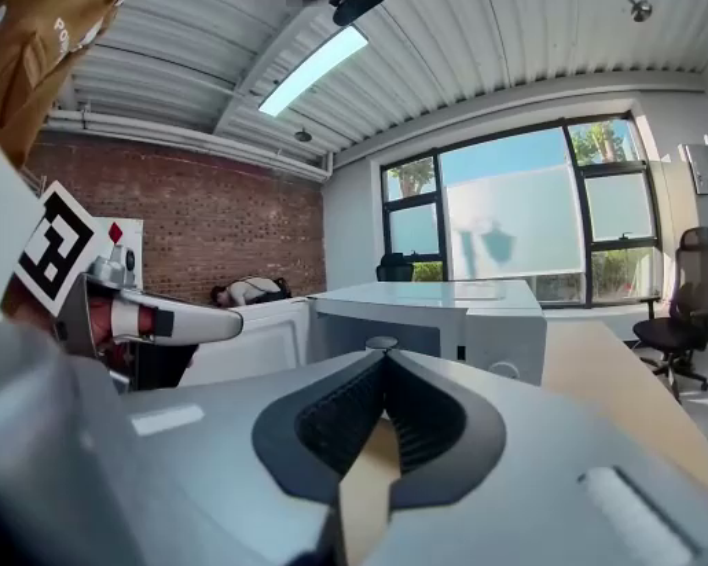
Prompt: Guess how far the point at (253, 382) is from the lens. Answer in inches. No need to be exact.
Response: Its depth is about 3in.

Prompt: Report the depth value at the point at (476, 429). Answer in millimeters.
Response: 50mm.

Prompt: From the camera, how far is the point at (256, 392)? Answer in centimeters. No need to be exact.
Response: 7cm.

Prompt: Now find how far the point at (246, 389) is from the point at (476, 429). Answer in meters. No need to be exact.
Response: Roughly 0.08m.

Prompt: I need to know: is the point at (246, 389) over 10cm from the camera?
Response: Nope.

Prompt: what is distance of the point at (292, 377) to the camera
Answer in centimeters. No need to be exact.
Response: Depth: 9cm.

